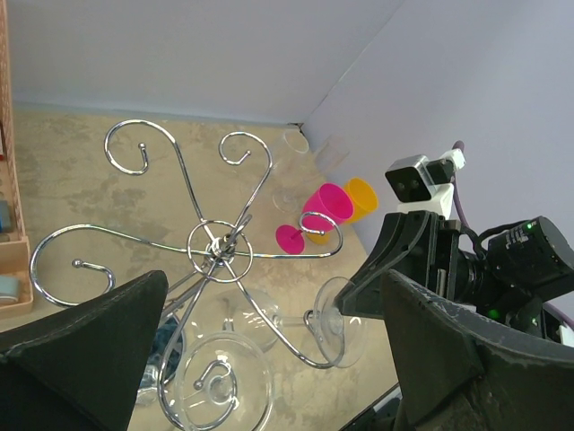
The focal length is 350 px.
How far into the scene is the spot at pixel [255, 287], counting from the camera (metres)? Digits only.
0.670

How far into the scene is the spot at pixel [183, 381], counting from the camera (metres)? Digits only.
0.205

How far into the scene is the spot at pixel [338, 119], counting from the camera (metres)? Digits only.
0.990

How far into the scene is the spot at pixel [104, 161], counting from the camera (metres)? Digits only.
0.629

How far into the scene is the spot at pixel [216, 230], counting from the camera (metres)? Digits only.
0.687

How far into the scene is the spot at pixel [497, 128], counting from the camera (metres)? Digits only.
0.703

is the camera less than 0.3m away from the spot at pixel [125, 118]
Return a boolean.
False

